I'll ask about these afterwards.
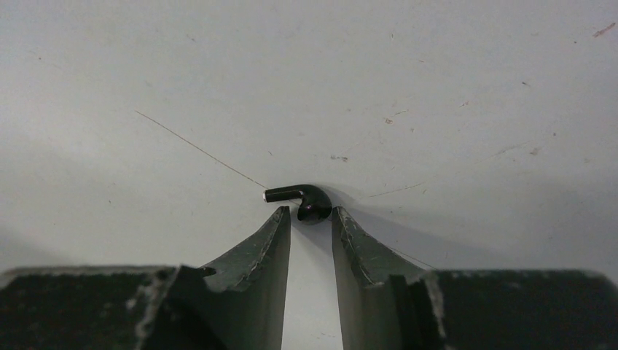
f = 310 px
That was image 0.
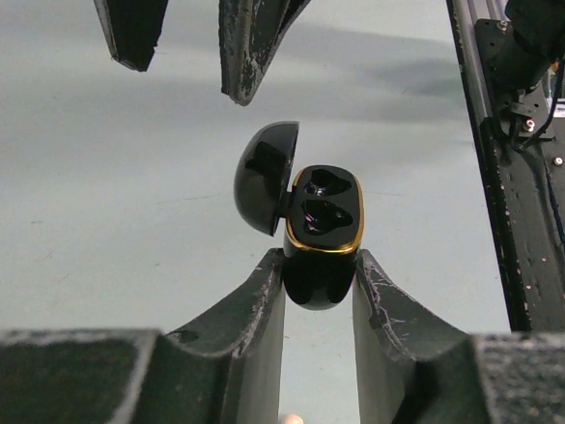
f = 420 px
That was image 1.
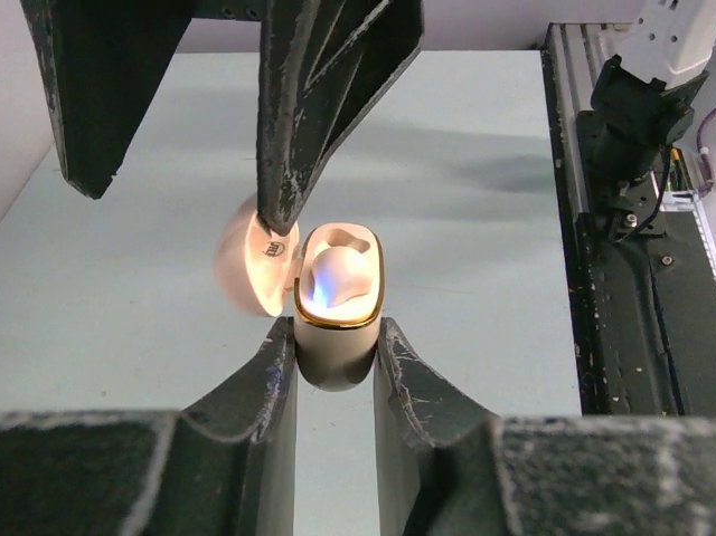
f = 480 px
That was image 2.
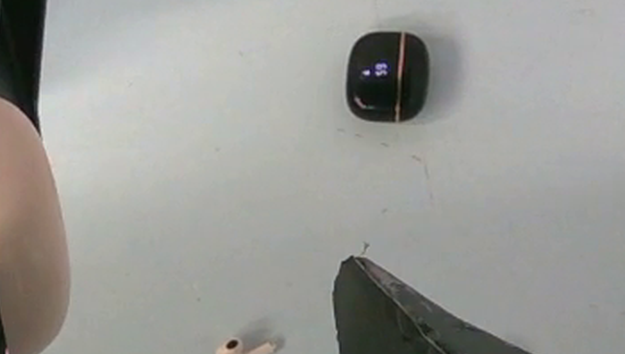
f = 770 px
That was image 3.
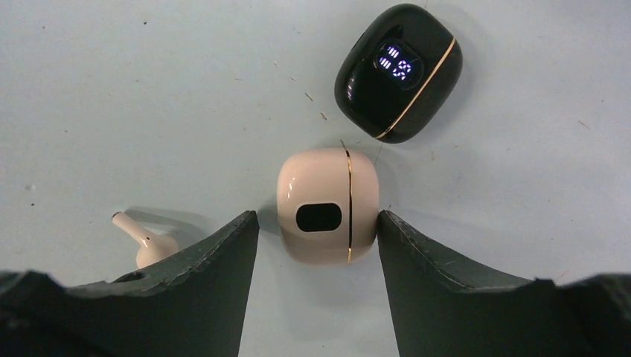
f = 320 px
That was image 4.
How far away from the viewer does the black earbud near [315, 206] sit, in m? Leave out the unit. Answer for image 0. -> 0.144
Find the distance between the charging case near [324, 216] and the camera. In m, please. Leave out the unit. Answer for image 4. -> 0.133
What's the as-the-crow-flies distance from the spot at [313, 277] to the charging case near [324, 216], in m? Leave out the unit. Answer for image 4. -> 0.048
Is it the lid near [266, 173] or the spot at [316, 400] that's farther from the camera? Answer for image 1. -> spot at [316, 400]
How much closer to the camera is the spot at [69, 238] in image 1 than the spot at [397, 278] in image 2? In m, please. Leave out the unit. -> 0.099
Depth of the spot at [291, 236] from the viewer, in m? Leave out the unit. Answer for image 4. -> 0.135
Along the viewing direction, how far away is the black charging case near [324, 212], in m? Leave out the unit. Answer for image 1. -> 0.119
